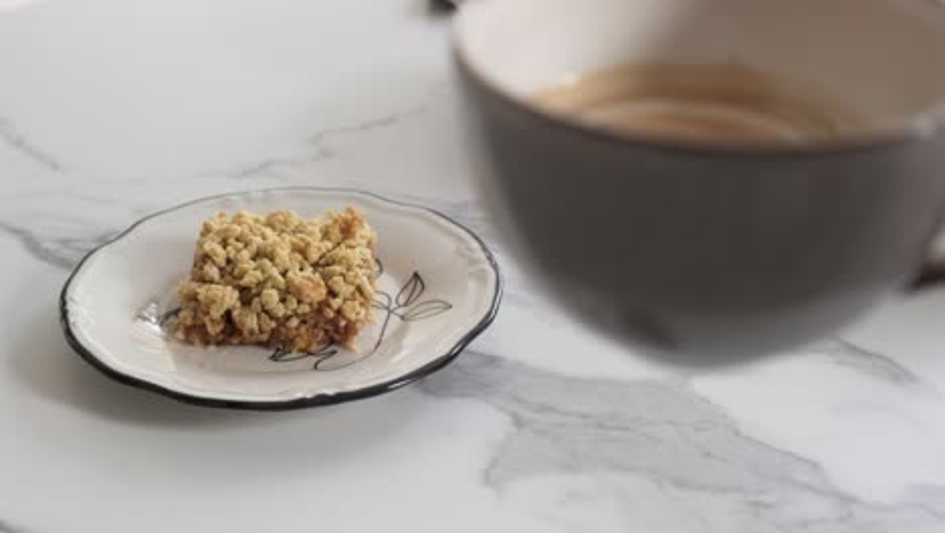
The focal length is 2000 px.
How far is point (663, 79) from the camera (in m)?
0.528
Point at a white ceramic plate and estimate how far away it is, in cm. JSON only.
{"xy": [263, 378], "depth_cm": 70.2}
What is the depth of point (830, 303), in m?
0.487
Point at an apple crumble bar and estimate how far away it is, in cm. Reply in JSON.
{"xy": [279, 281], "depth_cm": 71.3}
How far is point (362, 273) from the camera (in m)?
0.727
